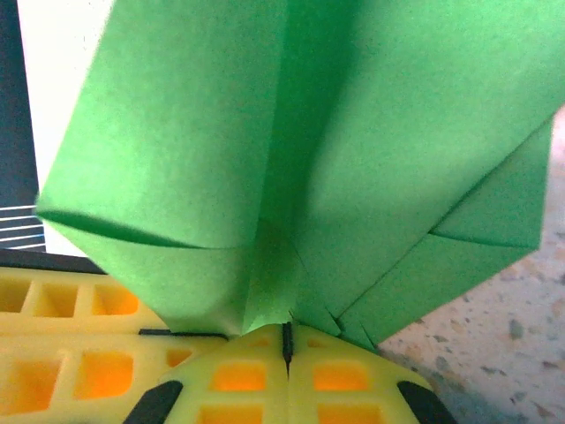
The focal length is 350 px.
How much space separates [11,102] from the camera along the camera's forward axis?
0.560 meters

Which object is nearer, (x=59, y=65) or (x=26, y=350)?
(x=26, y=350)

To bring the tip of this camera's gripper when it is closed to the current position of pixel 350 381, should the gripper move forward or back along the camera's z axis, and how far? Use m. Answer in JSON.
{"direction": "back", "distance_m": 0.023}

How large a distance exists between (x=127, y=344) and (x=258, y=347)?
2.8 cm

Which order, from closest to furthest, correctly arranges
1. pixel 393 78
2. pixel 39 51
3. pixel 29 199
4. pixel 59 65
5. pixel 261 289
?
pixel 393 78 < pixel 261 289 < pixel 59 65 < pixel 39 51 < pixel 29 199

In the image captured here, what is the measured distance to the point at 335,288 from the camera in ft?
0.256

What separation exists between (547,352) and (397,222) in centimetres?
3.0

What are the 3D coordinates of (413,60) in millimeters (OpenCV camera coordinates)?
(22, -26, 58)

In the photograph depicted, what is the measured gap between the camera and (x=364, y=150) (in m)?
0.067

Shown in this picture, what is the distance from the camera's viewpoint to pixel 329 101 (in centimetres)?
7.0

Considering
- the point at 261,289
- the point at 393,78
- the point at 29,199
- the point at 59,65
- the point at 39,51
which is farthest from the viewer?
the point at 29,199

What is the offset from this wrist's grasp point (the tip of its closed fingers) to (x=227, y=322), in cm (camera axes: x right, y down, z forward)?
(-1.5, -0.9, -1.1)

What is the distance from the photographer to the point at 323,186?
0.245 ft

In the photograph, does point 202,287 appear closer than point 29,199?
Yes

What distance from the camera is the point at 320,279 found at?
80 mm

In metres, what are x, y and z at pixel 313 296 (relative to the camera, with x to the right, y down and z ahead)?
(0.007, 0.019, 0.083)

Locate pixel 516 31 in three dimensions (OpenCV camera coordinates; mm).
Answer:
(33, -26, 48)

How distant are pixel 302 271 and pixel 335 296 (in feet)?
0.033

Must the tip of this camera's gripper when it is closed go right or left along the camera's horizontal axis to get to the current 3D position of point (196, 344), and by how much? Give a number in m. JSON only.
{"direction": "left", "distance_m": 0.022}

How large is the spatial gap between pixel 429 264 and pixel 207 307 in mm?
47

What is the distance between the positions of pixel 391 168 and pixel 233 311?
0.155ft

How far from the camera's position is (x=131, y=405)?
6.3 centimetres

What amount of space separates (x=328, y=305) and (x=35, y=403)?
61 millimetres

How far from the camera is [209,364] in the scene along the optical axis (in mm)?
69

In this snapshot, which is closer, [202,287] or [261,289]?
[202,287]

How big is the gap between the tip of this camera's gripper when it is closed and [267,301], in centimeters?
1.3

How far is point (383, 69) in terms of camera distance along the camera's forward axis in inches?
2.42
